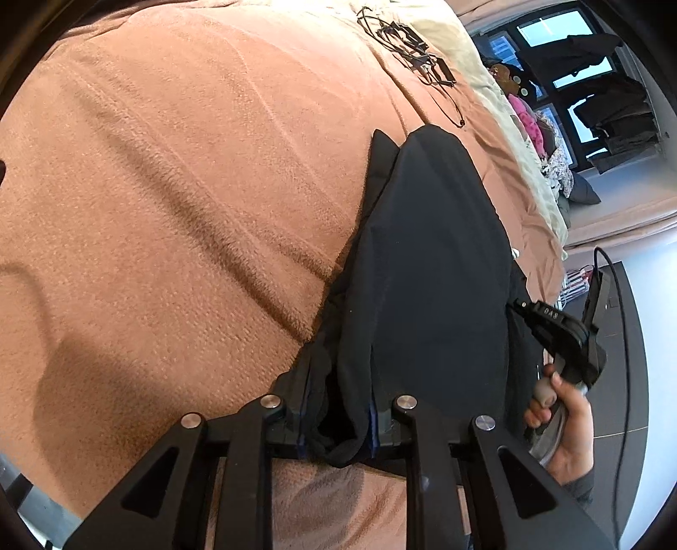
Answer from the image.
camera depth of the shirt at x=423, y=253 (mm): 172
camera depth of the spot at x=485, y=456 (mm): 51
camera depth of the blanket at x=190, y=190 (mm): 86
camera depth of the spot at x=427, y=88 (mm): 437
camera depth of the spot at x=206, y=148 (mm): 95
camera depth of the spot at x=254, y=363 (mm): 91
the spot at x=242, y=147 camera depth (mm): 109
